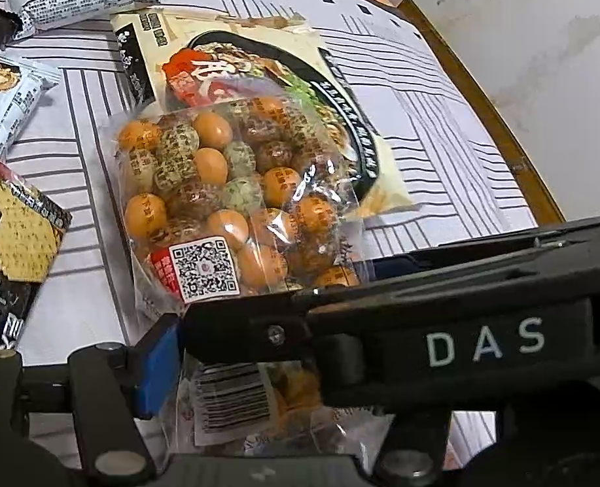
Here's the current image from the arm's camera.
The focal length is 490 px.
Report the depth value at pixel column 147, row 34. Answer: 25.2 centimeters
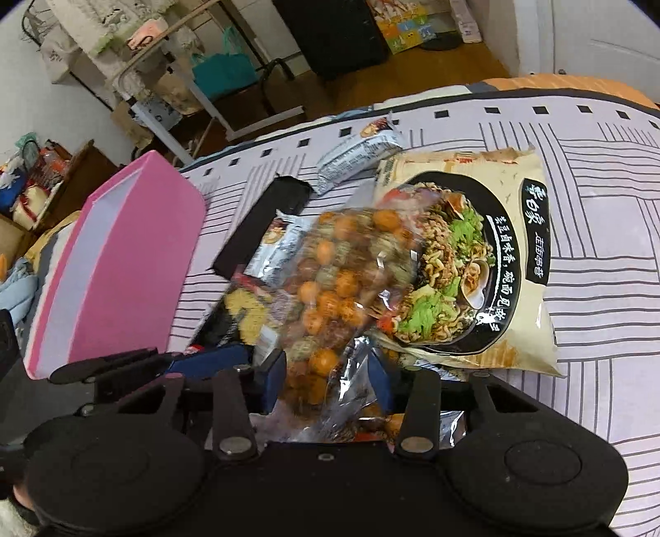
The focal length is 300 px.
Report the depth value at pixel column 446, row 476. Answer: 4.6 centimeters
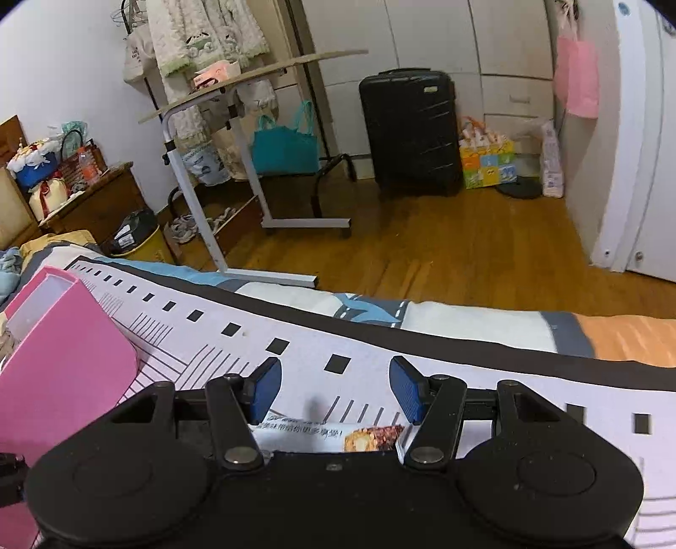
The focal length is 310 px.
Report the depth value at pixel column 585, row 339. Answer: 18.1 centimeters
